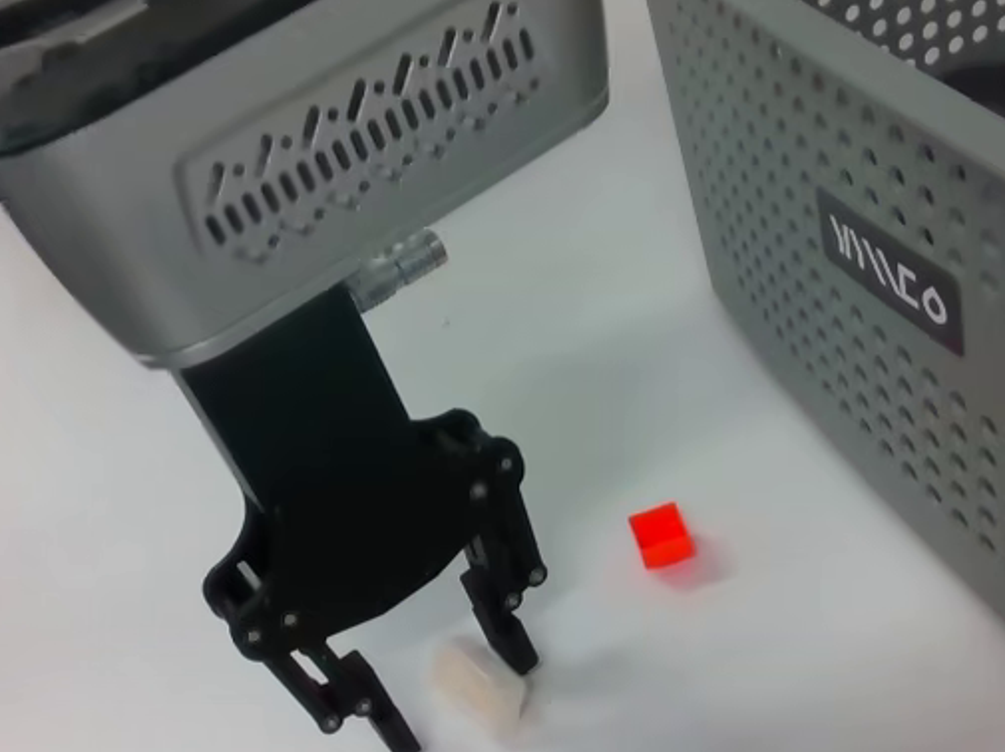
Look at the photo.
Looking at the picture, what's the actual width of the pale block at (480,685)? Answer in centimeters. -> 2 centimeters.
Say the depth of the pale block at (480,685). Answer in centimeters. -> 37 centimeters.
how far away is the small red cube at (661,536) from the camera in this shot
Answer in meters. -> 0.37 meters.
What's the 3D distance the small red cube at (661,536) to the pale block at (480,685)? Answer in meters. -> 0.07 meters.
